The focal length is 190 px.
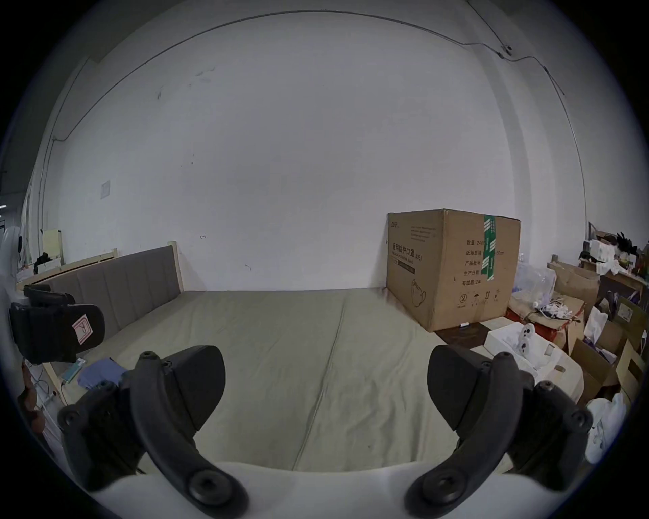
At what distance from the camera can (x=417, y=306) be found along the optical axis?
0.80 metres

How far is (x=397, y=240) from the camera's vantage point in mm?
1058

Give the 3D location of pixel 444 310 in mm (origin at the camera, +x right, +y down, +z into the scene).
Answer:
(489, 205, 665)

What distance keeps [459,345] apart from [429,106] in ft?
5.19

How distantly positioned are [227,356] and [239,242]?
798mm

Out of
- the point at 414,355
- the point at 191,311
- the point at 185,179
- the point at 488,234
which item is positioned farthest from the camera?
the point at 185,179

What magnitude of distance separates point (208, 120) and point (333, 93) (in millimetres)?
923

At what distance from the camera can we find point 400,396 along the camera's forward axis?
394 millimetres

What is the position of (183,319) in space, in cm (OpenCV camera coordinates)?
(-71.4, 30.4, 77.2)

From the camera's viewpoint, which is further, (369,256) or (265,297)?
(369,256)

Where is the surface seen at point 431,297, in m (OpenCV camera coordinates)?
(0.432, 0.151, 0.686)

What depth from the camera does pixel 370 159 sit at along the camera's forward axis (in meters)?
1.11

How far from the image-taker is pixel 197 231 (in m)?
1.15

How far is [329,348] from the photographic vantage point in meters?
0.63

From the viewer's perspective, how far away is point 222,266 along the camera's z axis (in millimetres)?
1203

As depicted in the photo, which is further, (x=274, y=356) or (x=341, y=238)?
(x=341, y=238)

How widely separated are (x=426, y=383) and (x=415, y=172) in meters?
1.22

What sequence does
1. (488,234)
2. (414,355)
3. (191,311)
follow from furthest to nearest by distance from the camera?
(191,311), (488,234), (414,355)

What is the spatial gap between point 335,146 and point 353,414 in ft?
4.29

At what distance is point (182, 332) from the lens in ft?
2.17

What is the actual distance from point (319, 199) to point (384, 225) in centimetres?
45.2

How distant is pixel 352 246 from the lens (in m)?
1.22

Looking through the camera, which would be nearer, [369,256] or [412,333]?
[412,333]
